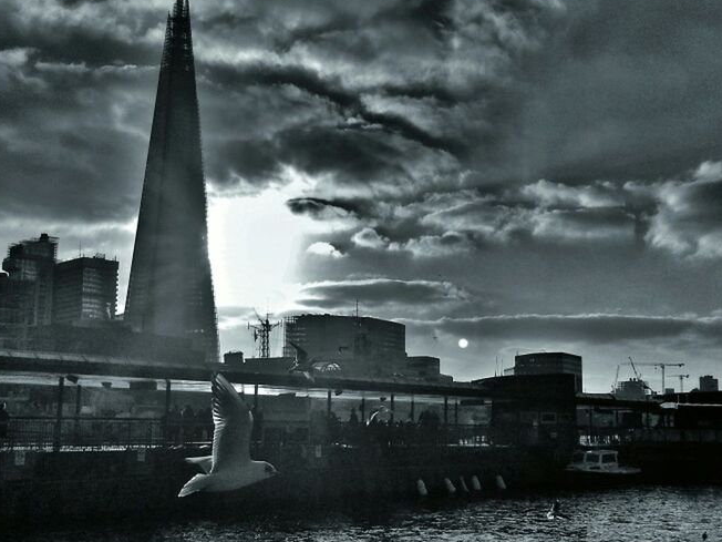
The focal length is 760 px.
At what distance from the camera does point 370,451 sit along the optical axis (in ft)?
174

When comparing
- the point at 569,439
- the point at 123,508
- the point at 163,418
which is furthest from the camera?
the point at 569,439

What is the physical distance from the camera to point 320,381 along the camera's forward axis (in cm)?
5404

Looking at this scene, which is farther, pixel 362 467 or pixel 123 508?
pixel 362 467

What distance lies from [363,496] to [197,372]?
47.3 ft

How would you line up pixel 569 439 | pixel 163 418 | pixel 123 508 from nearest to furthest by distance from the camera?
pixel 123 508, pixel 163 418, pixel 569 439

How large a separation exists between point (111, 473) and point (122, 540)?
620 cm

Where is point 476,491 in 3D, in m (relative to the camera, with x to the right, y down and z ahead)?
(9.05, 17.31, 59.57)

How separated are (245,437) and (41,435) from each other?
2580 centimetres

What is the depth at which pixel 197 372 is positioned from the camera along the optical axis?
48.0 metres

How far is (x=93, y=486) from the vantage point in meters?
39.2

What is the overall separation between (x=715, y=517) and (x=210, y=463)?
38088 mm

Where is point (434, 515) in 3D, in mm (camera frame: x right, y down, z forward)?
(4510, 15066, 46618)

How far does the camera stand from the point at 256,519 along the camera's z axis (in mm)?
42339

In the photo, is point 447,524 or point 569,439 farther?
point 569,439

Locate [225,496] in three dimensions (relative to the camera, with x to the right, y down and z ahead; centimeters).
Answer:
(-804, 1335, 4451)

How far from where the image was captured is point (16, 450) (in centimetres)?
3832

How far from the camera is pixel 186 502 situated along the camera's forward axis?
42.8m

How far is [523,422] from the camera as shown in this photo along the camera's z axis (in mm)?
80178

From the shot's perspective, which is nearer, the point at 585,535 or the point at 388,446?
the point at 585,535

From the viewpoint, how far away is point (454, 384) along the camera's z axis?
253ft

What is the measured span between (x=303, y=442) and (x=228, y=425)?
2664 centimetres

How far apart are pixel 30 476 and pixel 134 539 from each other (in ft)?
22.5
